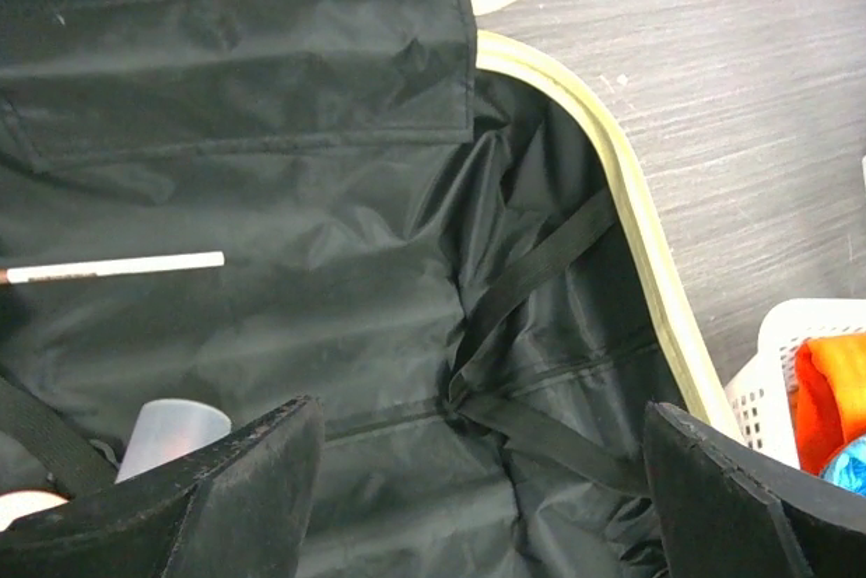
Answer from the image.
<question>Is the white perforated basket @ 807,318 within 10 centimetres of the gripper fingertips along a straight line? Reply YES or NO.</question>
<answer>NO</answer>
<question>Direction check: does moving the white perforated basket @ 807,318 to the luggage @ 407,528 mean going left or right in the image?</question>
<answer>left</answer>
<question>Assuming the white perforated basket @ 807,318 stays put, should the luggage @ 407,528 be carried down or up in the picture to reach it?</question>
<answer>up</answer>
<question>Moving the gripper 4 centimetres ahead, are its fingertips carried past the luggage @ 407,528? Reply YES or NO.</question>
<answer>NO</answer>
